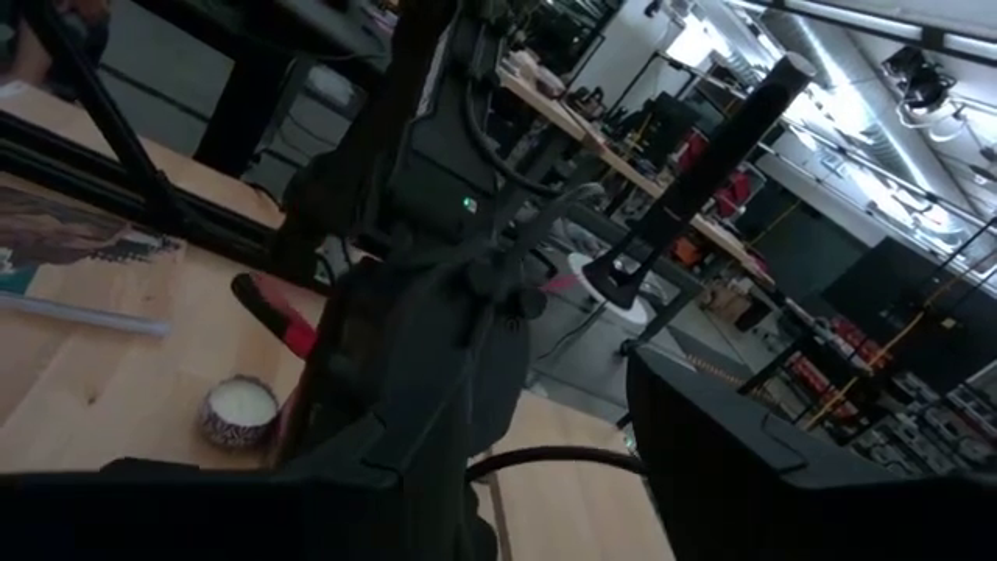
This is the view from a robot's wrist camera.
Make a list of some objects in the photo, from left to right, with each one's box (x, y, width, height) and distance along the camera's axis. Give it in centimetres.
- wooden workbench: [0, 89, 673, 472], 39.4 cm
- wooden workbench: [498, 69, 276, 216], 257.3 cm
- black monitor: [823, 238, 174, 156], 229.5 cm

